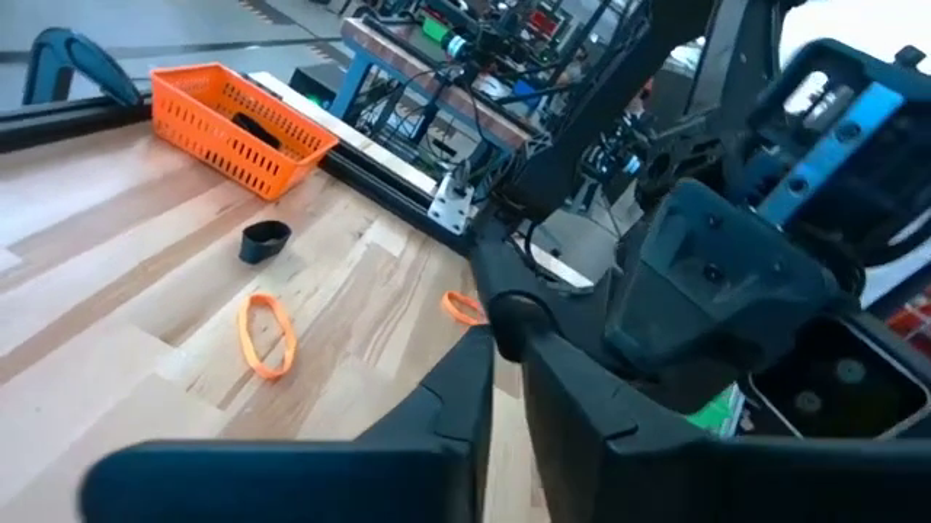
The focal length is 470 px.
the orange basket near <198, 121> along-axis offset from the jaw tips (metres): 0.347
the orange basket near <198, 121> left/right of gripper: left
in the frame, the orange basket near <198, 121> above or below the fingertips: above
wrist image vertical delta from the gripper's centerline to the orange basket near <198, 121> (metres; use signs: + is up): 0.034
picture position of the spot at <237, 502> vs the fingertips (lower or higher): lower
